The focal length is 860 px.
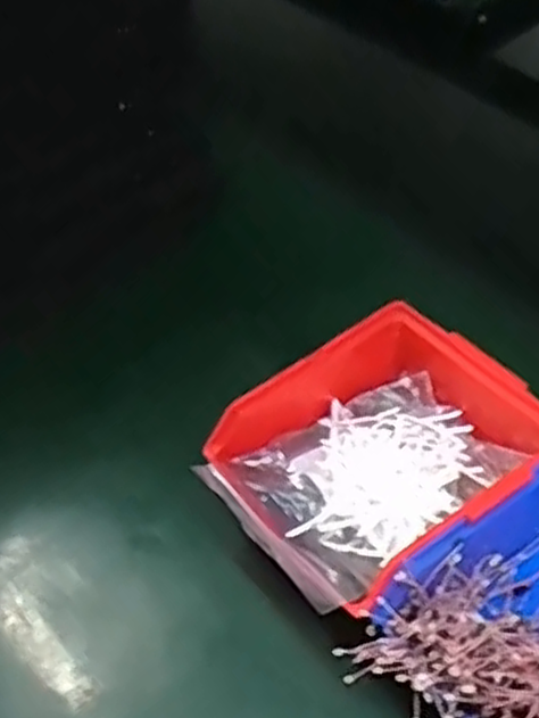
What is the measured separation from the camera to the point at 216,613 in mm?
410

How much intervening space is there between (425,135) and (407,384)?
1.920ft

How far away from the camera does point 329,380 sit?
454 mm

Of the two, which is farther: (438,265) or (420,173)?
(438,265)

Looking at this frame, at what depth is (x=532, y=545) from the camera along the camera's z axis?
1.408 feet

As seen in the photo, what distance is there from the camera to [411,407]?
466mm

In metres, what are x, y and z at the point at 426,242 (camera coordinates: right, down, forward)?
(0.193, -0.141, 1.083)

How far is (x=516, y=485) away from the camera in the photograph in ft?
1.250

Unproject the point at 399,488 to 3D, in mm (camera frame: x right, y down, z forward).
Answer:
(63, 63, 417)

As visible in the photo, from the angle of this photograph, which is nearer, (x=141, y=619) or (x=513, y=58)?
(x=141, y=619)

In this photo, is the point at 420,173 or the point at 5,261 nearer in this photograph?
the point at 5,261

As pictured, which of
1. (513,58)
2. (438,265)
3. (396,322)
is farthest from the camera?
(438,265)

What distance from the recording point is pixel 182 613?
0.415 m

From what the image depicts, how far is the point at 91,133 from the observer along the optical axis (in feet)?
1.850

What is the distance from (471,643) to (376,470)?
99 mm

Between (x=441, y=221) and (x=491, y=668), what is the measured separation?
0.786 meters

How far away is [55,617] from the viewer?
41.4cm

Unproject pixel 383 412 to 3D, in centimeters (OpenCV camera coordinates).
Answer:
(6.0, 2.9, 45.9)

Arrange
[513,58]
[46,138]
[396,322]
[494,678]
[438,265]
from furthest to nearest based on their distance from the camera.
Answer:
[438,265] → [513,58] → [46,138] → [396,322] → [494,678]

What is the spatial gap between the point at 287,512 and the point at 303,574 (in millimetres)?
47

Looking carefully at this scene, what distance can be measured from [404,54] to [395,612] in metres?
0.661

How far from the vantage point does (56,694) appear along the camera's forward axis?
0.383 m

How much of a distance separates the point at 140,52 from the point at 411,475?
1.070ft
